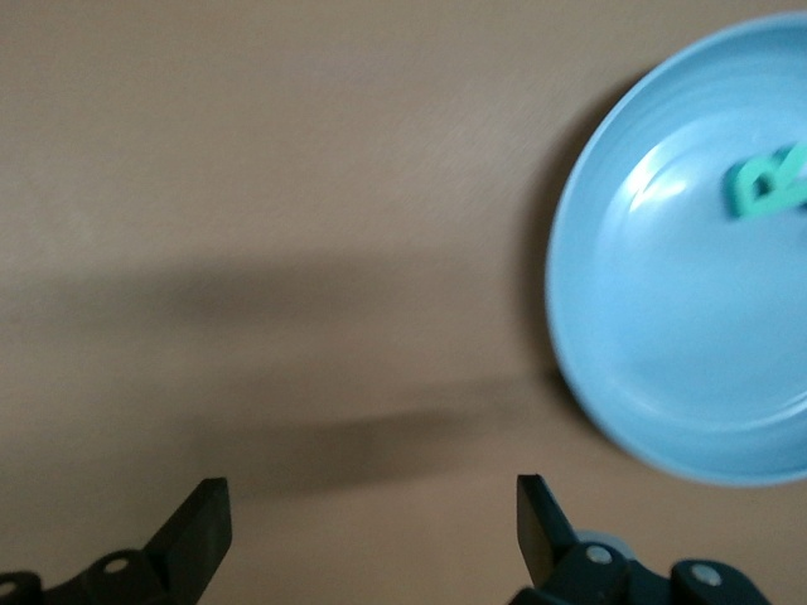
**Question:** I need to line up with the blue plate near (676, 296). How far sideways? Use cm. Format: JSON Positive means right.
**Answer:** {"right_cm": 13.7}

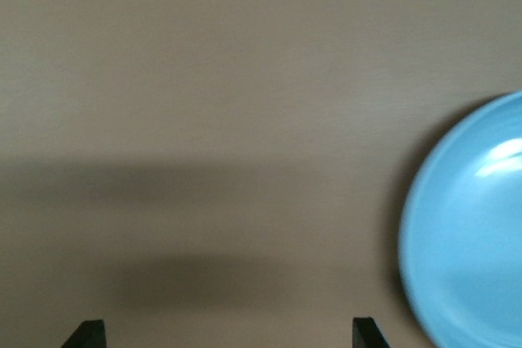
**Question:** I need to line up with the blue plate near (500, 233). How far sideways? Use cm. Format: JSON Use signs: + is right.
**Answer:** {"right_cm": 17.3}

